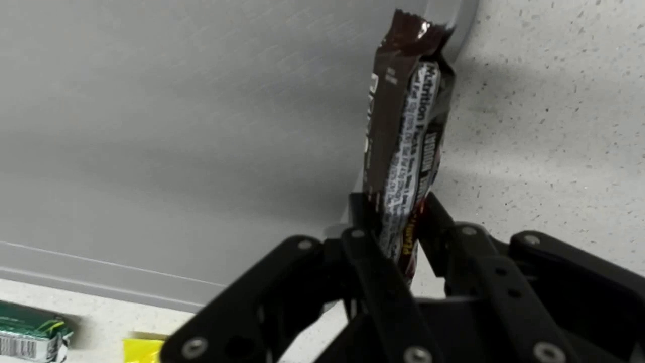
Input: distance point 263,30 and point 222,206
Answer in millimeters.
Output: 121
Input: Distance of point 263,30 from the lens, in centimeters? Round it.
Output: 20
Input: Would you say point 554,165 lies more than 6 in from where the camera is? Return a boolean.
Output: True
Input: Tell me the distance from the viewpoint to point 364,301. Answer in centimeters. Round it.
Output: 9
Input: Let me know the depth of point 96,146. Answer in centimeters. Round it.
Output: 23
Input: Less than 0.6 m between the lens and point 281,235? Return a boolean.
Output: True
